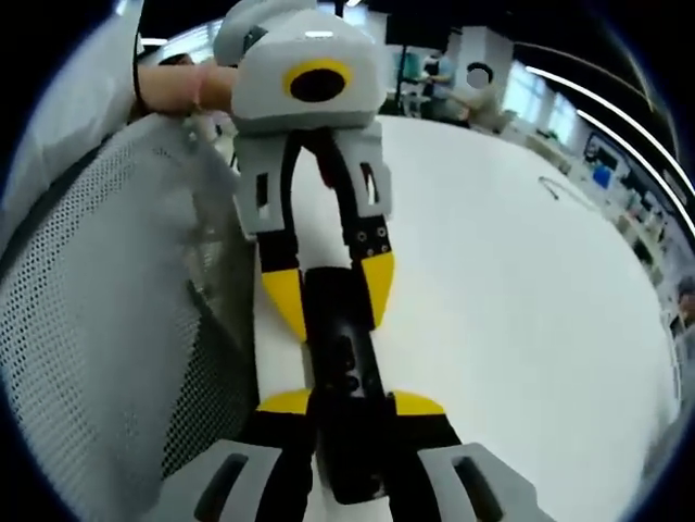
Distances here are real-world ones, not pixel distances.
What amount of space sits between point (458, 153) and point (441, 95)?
212.3 centimetres

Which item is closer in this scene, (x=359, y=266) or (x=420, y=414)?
(x=420, y=414)

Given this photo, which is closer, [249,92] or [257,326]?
[249,92]

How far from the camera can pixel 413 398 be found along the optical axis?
0.298 feet

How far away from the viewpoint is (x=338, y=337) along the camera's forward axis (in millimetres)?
122

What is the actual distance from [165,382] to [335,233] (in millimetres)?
180

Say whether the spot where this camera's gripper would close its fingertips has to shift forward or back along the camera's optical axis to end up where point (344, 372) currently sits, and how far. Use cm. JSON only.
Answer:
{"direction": "back", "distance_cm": 2.0}

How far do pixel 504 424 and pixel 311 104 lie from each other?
0.22 m

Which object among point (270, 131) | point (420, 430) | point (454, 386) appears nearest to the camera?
point (420, 430)

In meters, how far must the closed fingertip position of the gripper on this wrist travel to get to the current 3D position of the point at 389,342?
0.03

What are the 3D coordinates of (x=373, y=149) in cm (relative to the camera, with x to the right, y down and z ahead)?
(1.4, -7.4, 11.7)

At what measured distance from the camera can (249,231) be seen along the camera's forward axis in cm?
11.1

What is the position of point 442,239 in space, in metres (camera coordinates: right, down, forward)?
(0.093, -0.038, 0.210)

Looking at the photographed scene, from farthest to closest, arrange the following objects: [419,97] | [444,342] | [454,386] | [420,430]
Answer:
[419,97] → [444,342] → [454,386] → [420,430]

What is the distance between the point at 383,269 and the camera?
0.414ft

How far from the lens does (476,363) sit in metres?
0.13

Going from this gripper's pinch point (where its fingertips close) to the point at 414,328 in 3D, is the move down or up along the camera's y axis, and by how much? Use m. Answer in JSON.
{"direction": "up", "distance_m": 0.021}

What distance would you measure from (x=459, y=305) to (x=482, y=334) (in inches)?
1.18

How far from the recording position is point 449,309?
0.16 metres

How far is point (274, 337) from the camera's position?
0.14 metres

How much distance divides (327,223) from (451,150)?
0.39 m

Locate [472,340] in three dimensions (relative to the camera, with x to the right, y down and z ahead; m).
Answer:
(0.090, 0.045, 0.144)

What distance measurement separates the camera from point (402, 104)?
1.53 m

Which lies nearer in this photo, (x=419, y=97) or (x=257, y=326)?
(x=257, y=326)

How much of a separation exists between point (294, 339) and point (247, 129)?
0.13 m

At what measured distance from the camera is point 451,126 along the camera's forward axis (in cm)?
62.1

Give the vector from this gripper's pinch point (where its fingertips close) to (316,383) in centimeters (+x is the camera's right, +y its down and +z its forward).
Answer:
(-2.8, -0.2, -1.9)
